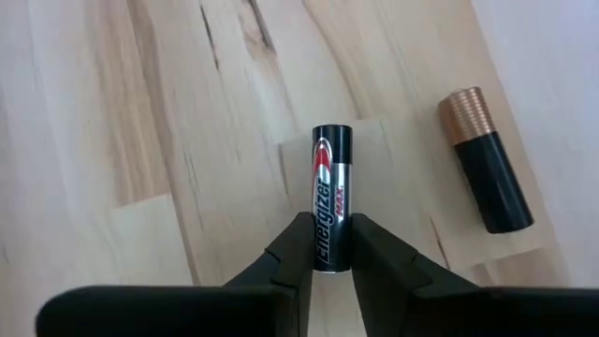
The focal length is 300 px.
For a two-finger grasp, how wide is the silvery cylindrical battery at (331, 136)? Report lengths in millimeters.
For the silvery cylindrical battery at (331, 136), the width is 12mm.
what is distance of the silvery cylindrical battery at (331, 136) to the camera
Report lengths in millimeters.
The silvery cylindrical battery at (331, 136) has a depth from the camera of 99mm.
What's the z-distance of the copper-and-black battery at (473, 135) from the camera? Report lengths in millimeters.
From the lens, the copper-and-black battery at (473, 135) is about 99mm away.
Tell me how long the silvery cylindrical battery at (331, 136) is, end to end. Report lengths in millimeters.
At full length, the silvery cylindrical battery at (331, 136) measures close to 47mm.
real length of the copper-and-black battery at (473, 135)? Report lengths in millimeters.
The physical length of the copper-and-black battery at (473, 135) comes to roughly 49mm.
